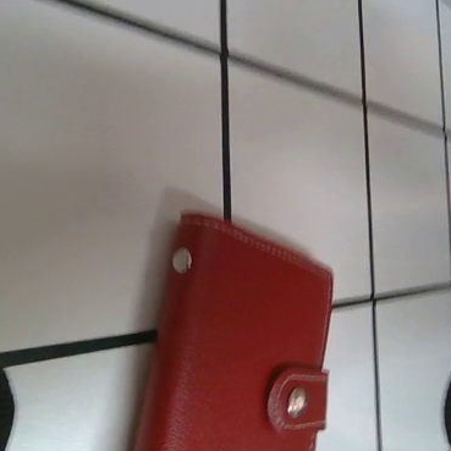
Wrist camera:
Query: I need the offset from my fingertips to the red card holder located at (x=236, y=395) along my own left/right, up/down and forward/back axes.
(1) right by 3 mm / down by 48 mm / forward by 44 mm (2) right by 3 mm / up by 48 mm / forward by 44 mm
Result: 1
